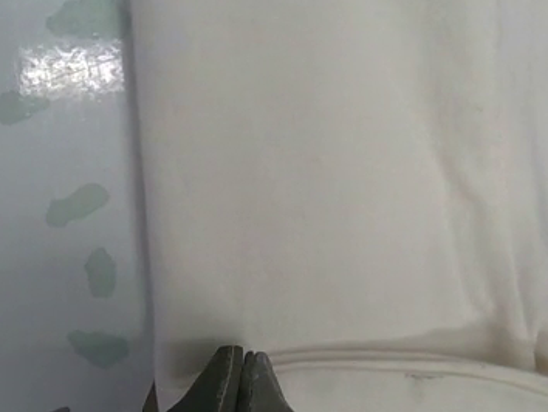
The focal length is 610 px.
Query: Compute the depth of the spot at pixel [20, 133] in camera coordinates. Answer in centimetres. Roughly is fine. Digits only.
Result: 13
Query: Depth of the spot at pixel [324, 67] from the viewer in centimetres? Roughly is fine. Digits only.
Result: 15
Query: The spot at pixel [508, 160] closer than the spot at pixel [175, 338]? Write 1 for yes and 0 for no.
Result: 0
Query: So how far away from us is the spot at pixel [322, 279] in this picture in centimetres? Roughly is fine. Digits only.
Result: 16
Query: In this picture, how far from the camera is the spot at pixel [296, 330] in centimetres? Roughly is fine. Digits only.
Result: 16
